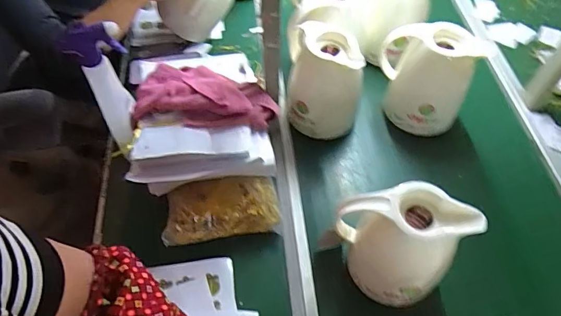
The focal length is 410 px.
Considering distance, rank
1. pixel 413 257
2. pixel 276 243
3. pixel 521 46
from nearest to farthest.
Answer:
pixel 413 257 → pixel 276 243 → pixel 521 46

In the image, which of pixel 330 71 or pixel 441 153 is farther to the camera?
pixel 441 153

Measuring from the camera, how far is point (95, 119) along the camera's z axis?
3.230 feet

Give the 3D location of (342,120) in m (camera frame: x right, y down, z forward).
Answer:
(0.109, -0.067, 0.725)

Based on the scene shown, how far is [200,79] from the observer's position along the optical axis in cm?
66.8

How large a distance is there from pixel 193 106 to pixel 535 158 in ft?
2.051

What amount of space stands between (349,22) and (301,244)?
1.338ft

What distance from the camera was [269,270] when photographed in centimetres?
71.7

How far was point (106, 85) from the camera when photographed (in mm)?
628

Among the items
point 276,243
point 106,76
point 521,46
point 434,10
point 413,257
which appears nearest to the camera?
point 413,257

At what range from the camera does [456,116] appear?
775 mm

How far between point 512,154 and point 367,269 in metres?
0.389

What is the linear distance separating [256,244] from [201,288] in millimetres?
122

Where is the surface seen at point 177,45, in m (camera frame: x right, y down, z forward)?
(-0.210, -0.229, 0.835)

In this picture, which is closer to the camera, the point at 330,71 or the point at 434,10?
the point at 330,71

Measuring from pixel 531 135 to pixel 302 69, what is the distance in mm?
446

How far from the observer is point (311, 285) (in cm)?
66.0

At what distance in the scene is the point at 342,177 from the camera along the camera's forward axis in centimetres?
76.4

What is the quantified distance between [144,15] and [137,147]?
375mm

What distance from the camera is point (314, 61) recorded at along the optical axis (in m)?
0.671

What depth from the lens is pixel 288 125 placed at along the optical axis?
782 millimetres

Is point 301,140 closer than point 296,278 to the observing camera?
No

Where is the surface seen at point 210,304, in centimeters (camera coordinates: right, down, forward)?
(-10.8, 22.7, 63.3)
